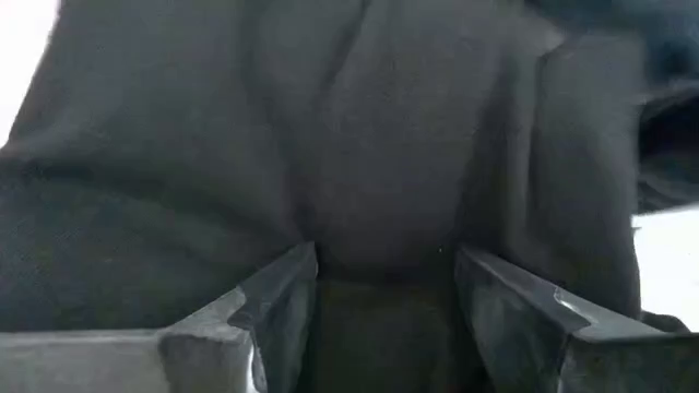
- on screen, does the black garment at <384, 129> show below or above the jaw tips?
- The black garment at <384, 129> appears above the jaw tips in the image.
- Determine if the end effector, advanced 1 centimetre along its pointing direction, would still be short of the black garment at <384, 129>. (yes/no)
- yes
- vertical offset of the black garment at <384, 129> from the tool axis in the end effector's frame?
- In tool coordinates, the vertical delta from the gripper's pointing axis to the black garment at <384, 129> is 3.7 centimetres up.
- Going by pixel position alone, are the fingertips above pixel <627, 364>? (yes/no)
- Yes.
